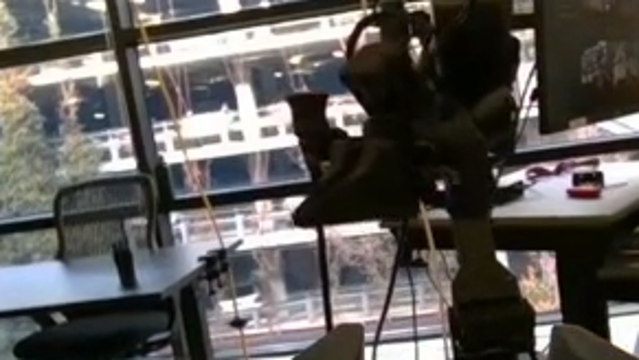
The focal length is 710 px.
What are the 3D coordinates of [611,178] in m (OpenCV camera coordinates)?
(0.575, -0.003, 1.351)

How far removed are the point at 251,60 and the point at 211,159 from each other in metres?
0.52

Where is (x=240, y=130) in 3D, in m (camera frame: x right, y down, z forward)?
(-0.375, -0.236, 3.553)

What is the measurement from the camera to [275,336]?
11.708 feet

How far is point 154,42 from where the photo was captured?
3561 millimetres

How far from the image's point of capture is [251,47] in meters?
3.51

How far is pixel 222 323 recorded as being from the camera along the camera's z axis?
11.166 feet

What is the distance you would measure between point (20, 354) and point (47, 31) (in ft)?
5.52

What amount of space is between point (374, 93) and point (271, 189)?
10.002 ft

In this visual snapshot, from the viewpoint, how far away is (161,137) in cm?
360.7

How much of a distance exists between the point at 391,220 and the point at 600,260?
2.263ft

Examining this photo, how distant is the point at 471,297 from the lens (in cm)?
69.3

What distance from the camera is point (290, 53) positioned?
348.3 centimetres

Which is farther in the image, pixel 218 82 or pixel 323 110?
pixel 218 82

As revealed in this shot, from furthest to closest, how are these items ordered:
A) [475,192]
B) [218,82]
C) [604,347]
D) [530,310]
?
[218,82], [530,310], [475,192], [604,347]

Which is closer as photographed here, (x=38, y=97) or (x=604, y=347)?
(x=604, y=347)

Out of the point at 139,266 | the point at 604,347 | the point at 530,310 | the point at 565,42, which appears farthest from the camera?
the point at 139,266

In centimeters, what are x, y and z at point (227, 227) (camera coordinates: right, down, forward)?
(-45.0, 24.0, 359.8)

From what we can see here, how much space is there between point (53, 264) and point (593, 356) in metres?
2.80

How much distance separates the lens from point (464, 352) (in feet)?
2.30

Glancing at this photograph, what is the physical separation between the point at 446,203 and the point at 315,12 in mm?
3052

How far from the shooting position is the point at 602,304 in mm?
1057
